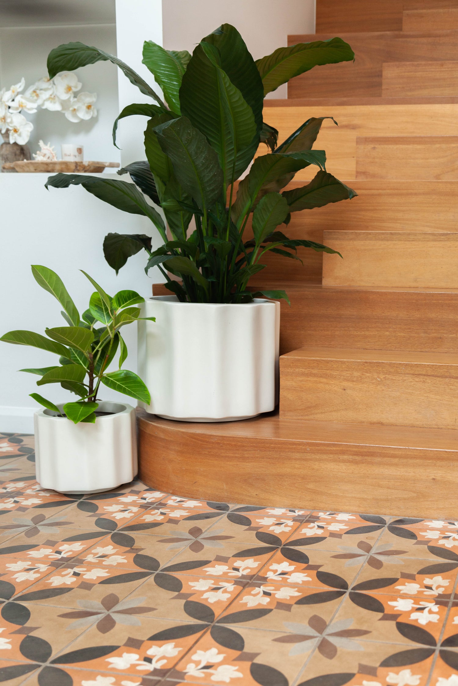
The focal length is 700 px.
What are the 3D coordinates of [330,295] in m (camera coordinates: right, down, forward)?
(0.30, -0.14, 2.07)

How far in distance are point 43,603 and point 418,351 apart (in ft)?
4.04

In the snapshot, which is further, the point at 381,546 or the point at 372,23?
the point at 372,23

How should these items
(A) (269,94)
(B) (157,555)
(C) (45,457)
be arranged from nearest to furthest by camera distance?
(B) (157,555), (C) (45,457), (A) (269,94)

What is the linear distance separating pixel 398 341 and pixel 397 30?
2.55 m

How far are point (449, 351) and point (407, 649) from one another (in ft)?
3.40

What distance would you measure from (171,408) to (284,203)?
623mm

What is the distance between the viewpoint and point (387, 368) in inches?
71.7

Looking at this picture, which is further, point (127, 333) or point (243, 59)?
point (127, 333)

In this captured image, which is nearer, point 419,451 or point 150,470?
point 419,451

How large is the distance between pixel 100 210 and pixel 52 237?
20cm

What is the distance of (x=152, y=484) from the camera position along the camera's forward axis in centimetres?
194

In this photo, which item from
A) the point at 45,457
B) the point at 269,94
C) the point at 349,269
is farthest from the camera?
the point at 269,94

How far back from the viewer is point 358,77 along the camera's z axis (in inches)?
130

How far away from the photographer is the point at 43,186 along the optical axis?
2.36 metres

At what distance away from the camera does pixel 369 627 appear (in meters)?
1.20

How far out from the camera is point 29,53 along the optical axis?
294cm

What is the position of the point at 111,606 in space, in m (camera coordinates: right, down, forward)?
(-0.22, 0.49, 1.28)

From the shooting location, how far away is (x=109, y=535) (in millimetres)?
1608

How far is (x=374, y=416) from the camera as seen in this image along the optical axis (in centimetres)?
185

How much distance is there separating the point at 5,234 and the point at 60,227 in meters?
0.21

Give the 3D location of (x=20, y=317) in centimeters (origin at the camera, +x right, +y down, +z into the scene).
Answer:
(-73, -9, 245)

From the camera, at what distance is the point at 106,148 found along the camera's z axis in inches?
111
